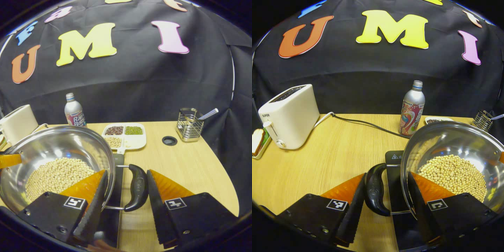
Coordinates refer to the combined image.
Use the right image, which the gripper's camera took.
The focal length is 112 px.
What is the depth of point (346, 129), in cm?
34.1
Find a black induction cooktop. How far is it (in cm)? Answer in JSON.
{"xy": [394, 175], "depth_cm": 17.4}
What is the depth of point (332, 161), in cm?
23.8
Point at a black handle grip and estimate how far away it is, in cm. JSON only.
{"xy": [375, 190], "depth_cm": 10.1}
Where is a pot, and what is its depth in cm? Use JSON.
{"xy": [459, 164], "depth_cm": 18.9}
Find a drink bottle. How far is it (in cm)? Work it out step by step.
Position in the image: (412, 108)
Opposite edges: (402, 106), (423, 110)
Size in the image = √((423 - 402)² + (110 - 106)²) = 21 px
True size ≈ 5.7 cm
Distance from the camera = focal length × true size / size in the image = 112 × 5.7 / 21 = 30.4 cm
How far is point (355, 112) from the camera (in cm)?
51.9
